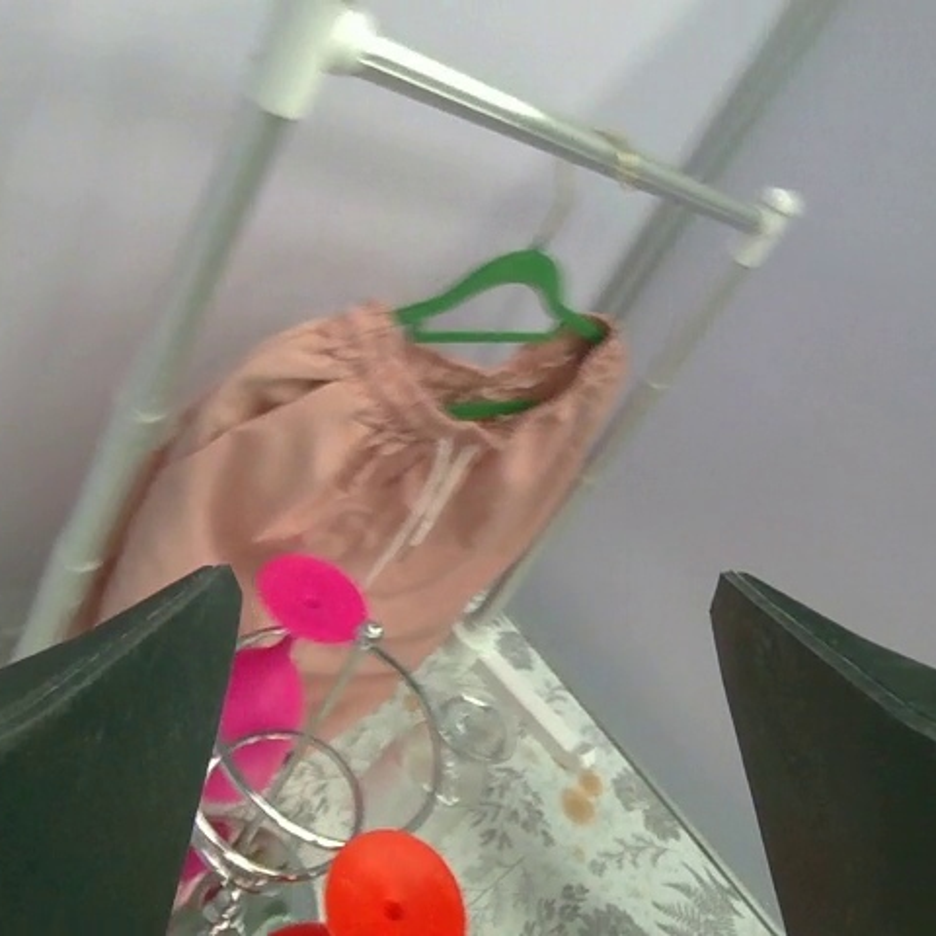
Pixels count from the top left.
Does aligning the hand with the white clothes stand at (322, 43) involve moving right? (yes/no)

No

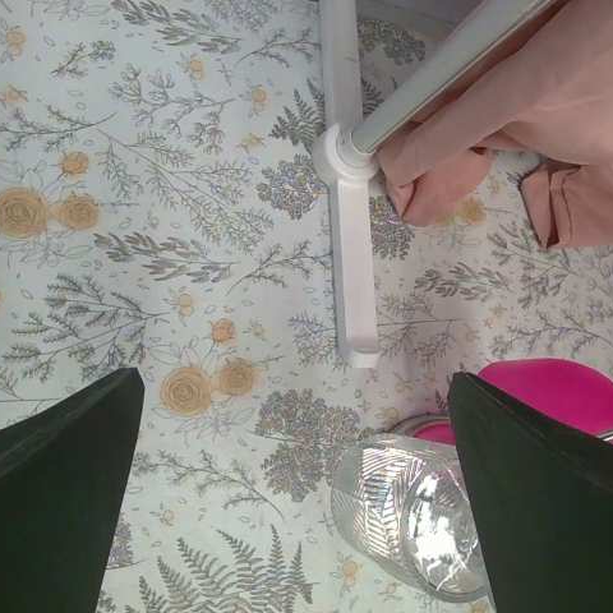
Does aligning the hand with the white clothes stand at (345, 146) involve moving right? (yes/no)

Yes

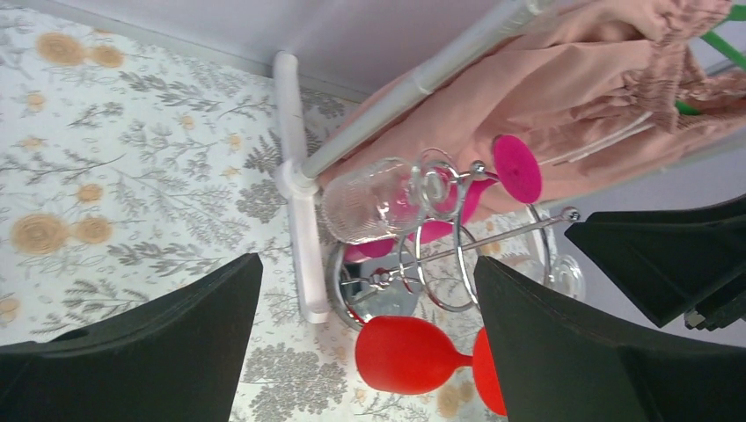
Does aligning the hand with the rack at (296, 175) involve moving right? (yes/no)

No

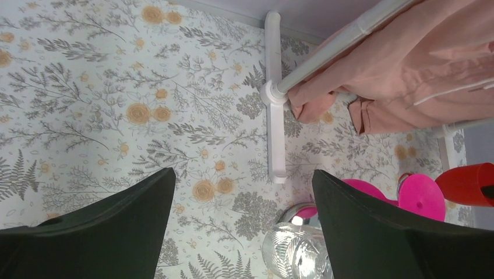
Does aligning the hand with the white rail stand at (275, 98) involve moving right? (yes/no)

Yes

